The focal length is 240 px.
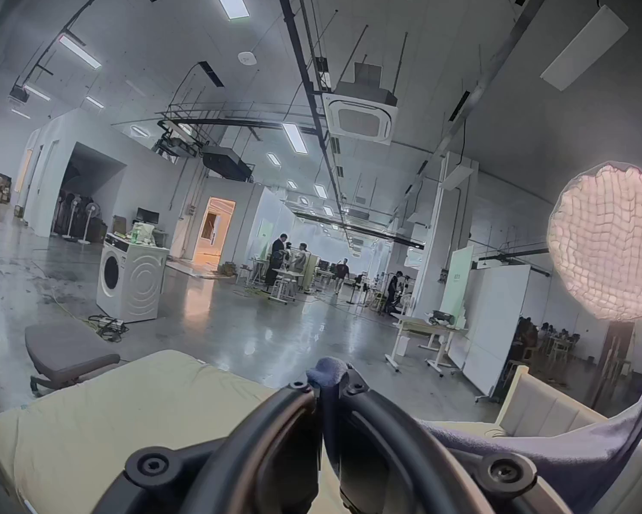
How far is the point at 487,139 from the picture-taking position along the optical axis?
14.601 ft

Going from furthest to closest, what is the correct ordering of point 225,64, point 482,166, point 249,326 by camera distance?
1. point 482,166
2. point 225,64
3. point 249,326

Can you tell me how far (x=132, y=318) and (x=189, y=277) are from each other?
3.47m

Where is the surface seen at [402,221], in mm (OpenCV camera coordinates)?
(2480, -1102, 7152)

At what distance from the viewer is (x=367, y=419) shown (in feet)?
0.22

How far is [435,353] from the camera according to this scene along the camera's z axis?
4.18 metres

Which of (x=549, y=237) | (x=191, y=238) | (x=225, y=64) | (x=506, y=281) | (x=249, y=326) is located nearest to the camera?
(x=549, y=237)

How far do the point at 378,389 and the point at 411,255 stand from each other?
5208mm

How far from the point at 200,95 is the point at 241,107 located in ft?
4.46

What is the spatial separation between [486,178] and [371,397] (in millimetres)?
7835

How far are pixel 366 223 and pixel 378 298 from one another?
2.38 metres

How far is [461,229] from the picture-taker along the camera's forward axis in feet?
18.81

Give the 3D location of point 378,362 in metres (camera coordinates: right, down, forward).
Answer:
(0.793, 1.487, 3.160)

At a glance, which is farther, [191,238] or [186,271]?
[191,238]

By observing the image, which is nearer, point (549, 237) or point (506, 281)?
point (549, 237)

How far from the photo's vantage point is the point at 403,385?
249.4 centimetres

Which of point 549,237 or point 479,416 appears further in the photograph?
point 479,416

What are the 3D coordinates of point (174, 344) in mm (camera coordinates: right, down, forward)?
(-1477, 849, 2073)

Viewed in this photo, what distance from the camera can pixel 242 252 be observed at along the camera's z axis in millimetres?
6877

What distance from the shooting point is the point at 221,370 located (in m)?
1.13

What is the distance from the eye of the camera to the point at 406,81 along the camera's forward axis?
13.002 feet

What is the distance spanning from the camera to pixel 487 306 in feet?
9.96

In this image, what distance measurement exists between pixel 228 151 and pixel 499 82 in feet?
21.21
